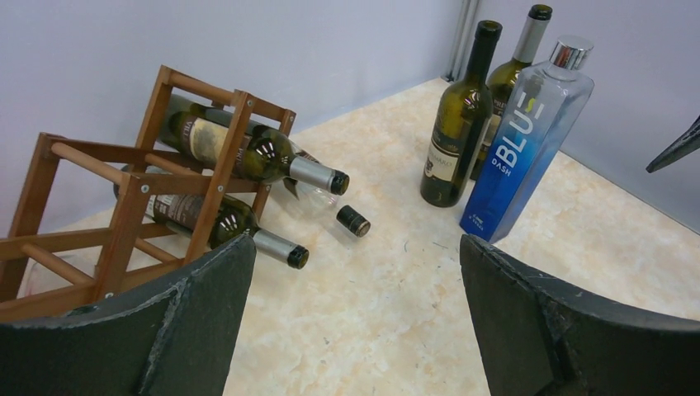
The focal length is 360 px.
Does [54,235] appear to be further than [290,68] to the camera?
No

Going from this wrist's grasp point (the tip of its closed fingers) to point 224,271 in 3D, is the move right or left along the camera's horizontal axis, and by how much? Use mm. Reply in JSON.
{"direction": "left", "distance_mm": 43}

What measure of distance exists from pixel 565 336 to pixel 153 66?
604 millimetres

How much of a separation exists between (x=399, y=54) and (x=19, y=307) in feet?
2.498

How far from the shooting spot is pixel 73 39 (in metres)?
0.446

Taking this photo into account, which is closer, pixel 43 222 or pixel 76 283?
pixel 76 283

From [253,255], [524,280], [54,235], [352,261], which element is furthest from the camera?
[352,261]

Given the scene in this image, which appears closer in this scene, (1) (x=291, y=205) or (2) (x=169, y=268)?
(2) (x=169, y=268)

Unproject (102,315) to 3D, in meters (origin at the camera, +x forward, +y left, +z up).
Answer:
(0.069, 0.049, -0.023)

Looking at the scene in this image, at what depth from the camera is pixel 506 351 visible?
4.06 inches

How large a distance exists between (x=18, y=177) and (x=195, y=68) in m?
0.293

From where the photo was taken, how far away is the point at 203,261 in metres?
0.112

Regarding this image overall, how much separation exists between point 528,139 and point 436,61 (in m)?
0.561

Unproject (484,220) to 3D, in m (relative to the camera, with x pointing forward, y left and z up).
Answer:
(0.528, -0.192, -0.034)

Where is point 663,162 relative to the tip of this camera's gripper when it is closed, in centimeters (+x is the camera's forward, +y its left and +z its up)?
(10.2, -21.9, 4.5)

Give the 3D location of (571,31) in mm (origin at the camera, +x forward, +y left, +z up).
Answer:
(687, -420, 324)

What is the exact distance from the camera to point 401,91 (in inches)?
33.63

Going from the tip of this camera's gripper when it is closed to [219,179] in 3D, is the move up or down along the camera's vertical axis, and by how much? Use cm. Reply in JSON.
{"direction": "up", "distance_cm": 4.0}

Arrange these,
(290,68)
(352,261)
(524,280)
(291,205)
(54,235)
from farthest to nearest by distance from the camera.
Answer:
(290,68), (291,205), (352,261), (54,235), (524,280)

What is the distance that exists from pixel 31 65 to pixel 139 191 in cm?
29.1

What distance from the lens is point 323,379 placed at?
1.391ft

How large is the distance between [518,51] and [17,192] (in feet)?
2.459

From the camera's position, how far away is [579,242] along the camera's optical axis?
22.46 inches

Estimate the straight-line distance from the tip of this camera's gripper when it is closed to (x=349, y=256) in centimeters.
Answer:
39.7

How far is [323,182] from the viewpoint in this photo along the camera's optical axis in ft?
1.392

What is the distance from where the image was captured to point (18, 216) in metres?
0.354

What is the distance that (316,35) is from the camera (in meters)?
0.652
